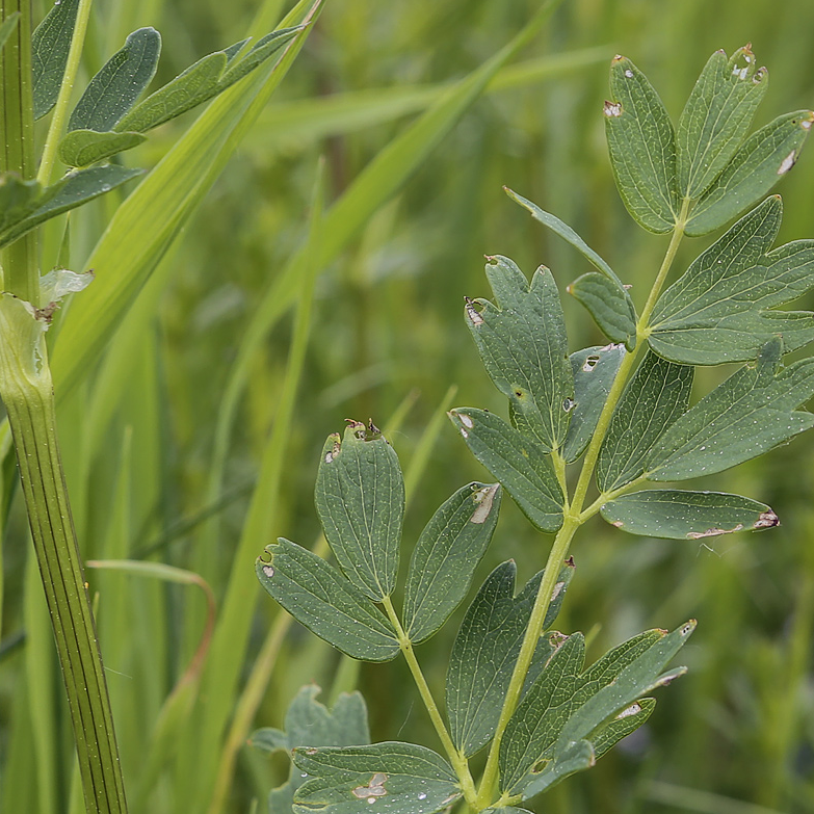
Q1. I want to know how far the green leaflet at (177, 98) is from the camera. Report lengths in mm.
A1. 246mm from the camera.

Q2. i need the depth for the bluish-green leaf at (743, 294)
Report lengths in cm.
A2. Maybe 25.9cm.

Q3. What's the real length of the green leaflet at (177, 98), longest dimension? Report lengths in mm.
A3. close to 32mm

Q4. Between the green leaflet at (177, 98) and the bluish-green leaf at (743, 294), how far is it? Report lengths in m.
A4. Straight line: 0.075m.

